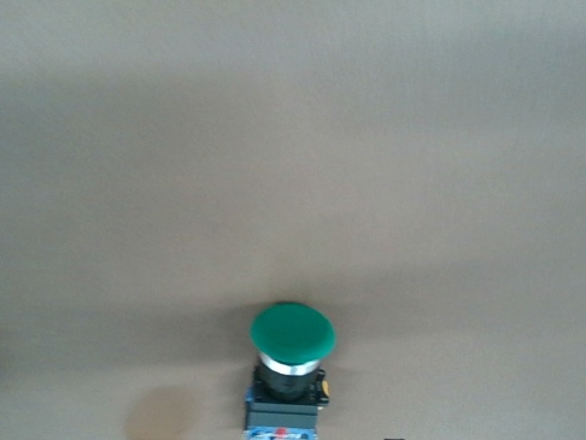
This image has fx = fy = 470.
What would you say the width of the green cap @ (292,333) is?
38 mm
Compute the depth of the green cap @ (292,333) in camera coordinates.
208 mm
